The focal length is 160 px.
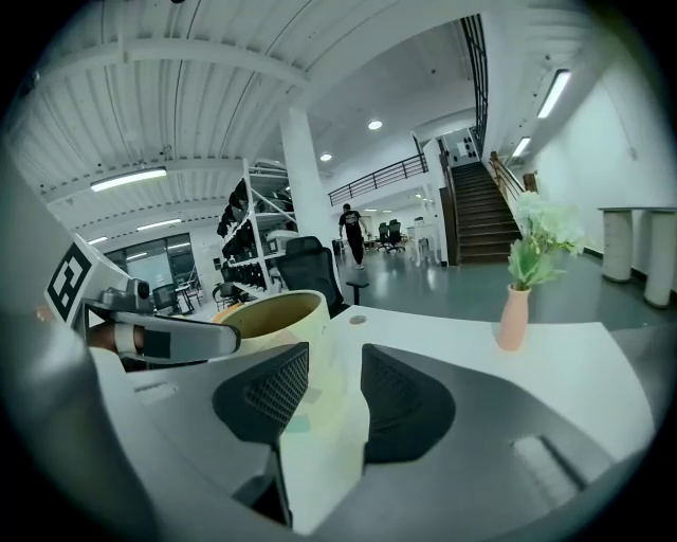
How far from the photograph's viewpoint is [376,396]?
8.3 cm

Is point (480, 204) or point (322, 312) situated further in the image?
point (480, 204)

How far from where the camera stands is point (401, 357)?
77 mm

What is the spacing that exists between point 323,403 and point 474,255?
3012 mm

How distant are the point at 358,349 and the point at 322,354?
0.207 metres

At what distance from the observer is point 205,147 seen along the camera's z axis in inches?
66.10

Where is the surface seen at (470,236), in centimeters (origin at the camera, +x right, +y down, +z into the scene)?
(238.3, -51.9, 234.1)

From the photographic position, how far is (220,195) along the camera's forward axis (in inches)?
136.90

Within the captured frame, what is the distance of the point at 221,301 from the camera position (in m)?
3.052

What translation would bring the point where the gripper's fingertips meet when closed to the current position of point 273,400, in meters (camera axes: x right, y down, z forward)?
(-0.025, 0.015, -0.043)

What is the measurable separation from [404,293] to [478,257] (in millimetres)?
1507

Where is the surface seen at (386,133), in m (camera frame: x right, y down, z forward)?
(1.948, -5.105, 5.015)

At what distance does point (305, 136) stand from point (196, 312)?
475.8 centimetres

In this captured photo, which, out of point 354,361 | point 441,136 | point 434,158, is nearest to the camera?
point 354,361

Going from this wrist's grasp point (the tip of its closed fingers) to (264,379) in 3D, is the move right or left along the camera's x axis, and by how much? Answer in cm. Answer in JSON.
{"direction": "left", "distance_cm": 2.5}

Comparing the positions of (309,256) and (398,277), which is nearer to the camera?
(309,256)

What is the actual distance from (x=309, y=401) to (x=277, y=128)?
101.95 inches

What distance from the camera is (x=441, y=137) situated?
13.932 feet

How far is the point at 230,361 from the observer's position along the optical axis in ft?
0.211

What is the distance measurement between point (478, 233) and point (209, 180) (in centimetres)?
539.2

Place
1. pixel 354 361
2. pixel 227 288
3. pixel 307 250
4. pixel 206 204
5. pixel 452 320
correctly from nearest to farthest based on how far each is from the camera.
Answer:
pixel 354 361 < pixel 452 320 < pixel 307 250 < pixel 227 288 < pixel 206 204

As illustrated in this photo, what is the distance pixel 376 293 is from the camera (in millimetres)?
2164

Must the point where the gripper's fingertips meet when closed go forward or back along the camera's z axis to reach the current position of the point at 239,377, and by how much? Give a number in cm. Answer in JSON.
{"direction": "back", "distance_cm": 5.3}

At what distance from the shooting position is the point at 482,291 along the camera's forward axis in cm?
136.2

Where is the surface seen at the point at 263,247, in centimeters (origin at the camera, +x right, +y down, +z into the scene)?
(-79.5, -20.4, 166.5)

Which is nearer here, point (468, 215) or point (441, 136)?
point (468, 215)

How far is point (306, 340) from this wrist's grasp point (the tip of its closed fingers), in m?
0.079
